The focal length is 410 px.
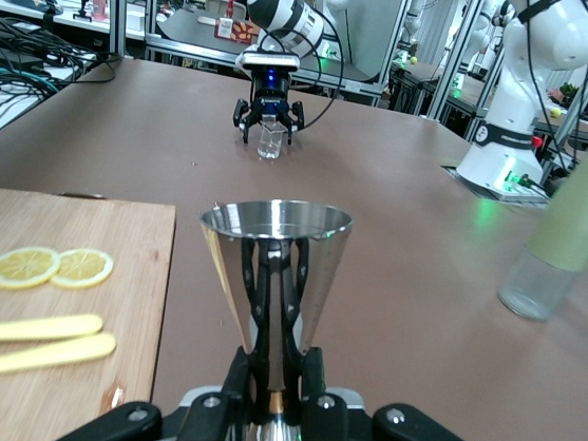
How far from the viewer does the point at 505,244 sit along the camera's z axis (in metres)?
0.726

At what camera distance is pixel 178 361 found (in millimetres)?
357

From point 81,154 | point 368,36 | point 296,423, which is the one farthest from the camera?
point 368,36

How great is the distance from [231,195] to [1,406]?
42.2 centimetres

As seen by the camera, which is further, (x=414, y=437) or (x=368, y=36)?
(x=368, y=36)

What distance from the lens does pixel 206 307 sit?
16.63 inches

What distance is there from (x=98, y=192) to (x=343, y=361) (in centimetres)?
40.4

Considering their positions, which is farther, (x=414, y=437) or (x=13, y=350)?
(x=13, y=350)

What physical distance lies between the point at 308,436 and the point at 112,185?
1.893 ft

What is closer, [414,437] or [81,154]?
[414,437]

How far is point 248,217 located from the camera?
0.477 ft

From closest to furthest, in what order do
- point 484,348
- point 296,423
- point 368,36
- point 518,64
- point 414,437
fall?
point 414,437 < point 296,423 < point 484,348 < point 518,64 < point 368,36

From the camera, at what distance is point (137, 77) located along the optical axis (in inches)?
45.80

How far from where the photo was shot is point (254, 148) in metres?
0.870

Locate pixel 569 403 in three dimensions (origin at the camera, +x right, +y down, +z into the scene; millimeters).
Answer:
(284, 189, 413)

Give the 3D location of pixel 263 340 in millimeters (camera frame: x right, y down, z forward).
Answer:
(-9, 35, 120)

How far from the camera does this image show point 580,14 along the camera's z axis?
0.779 m

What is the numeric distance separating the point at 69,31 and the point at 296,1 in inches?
56.58

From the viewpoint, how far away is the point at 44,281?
0.376 m

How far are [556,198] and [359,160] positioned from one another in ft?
1.660

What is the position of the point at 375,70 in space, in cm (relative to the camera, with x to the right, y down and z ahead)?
(46.4, -85.8, 230.7)

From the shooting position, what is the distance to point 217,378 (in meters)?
0.351

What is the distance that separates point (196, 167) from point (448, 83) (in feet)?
3.960
